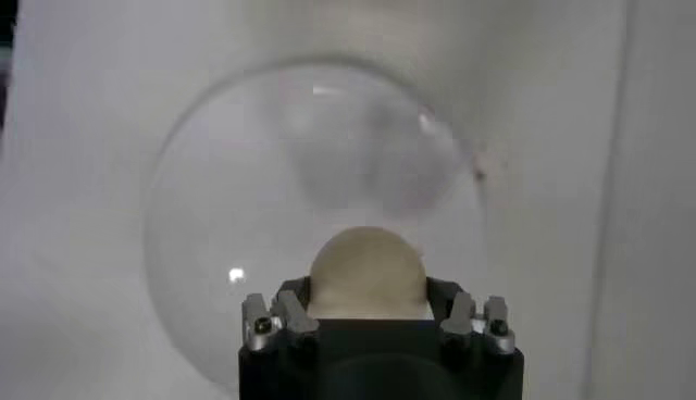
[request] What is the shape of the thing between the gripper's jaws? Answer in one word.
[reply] Round
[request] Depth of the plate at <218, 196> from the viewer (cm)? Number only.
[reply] 31.3
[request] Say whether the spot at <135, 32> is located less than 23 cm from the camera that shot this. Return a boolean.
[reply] False
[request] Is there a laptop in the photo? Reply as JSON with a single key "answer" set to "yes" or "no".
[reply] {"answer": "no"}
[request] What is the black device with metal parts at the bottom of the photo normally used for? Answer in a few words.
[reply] Gripping and moving objects
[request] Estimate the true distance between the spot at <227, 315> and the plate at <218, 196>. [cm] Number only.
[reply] 10.8
